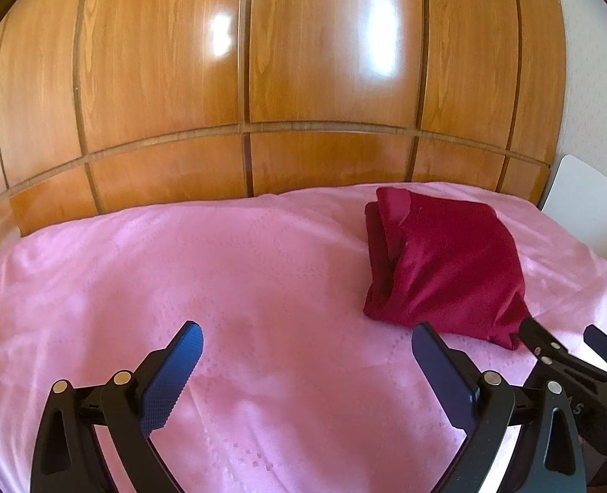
Say the depth of point (243, 157). (Unit: cm)
Its depth is about 51.7 centimeters.

So how far is point (243, 157) from point (354, 134)? (Unit: cm)
About 24.9 centimeters.

State how much farther from the camera point (170, 214) is than point (163, 411). (Unit: cm)
The gap is 35.8 centimeters.

